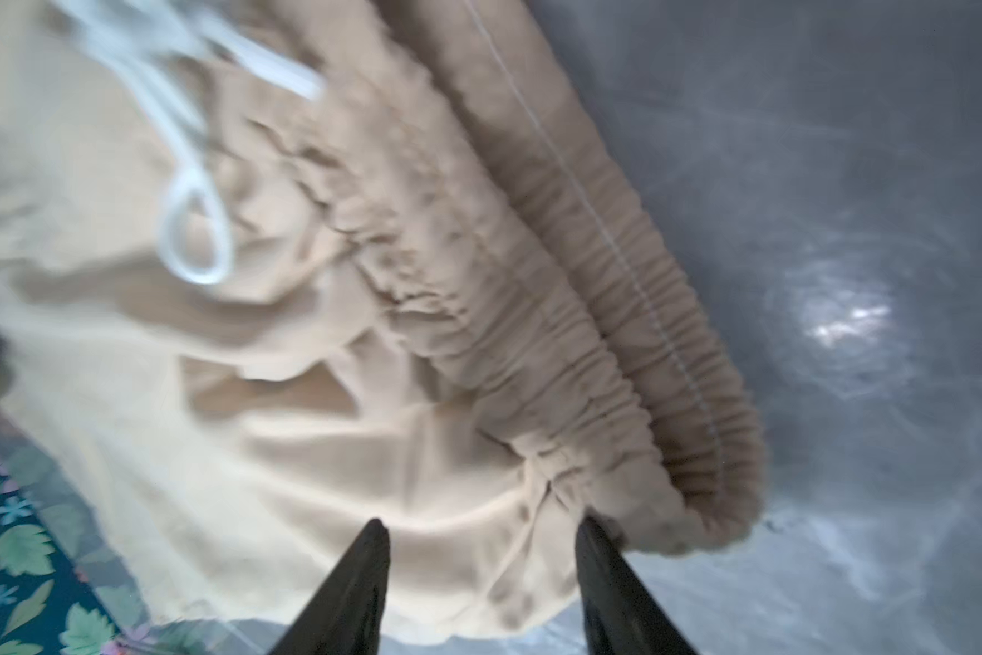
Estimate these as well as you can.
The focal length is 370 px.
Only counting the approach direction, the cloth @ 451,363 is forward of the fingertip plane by 2 centimetres.
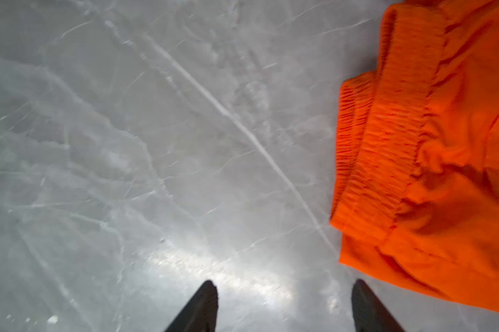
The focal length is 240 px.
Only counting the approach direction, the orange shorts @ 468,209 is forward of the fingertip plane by 9 centimetres.
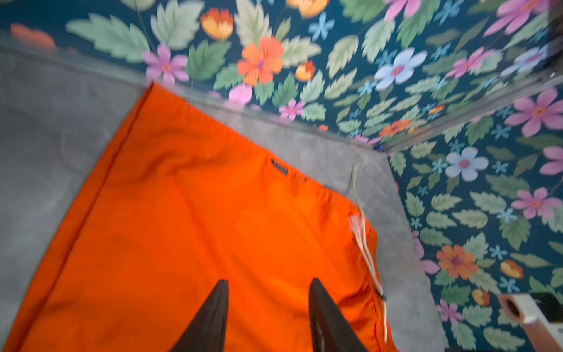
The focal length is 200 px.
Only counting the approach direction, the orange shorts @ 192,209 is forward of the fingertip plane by 14 centimetres.
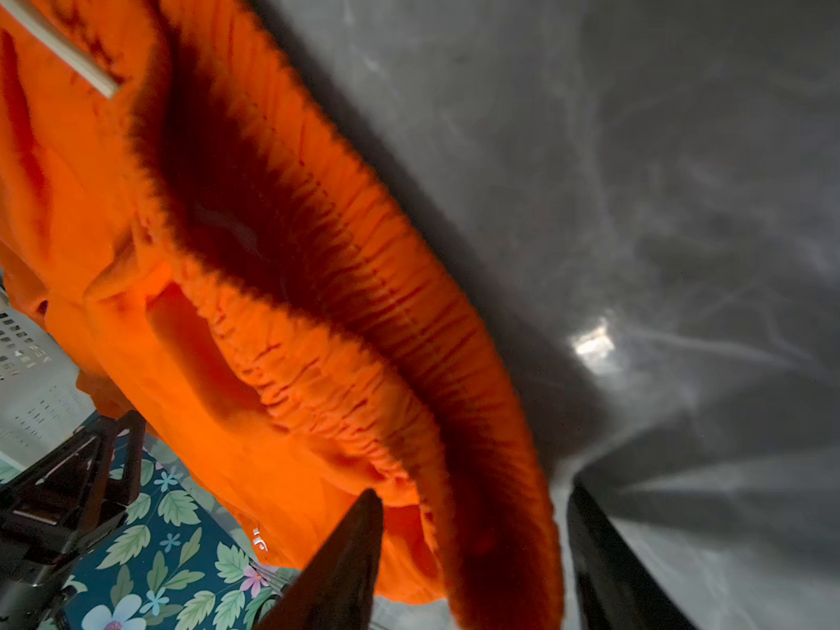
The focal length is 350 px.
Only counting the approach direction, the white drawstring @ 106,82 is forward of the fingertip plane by 3 centimetres.
